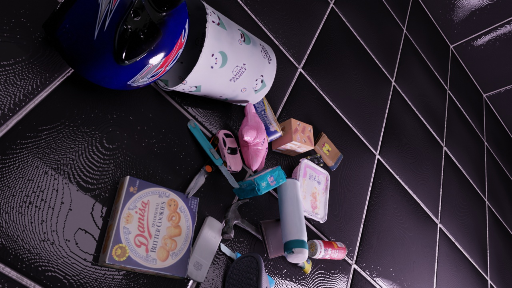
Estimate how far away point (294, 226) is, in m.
0.943
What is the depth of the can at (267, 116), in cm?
108.2
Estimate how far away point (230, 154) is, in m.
0.939
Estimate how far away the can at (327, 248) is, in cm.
111.1
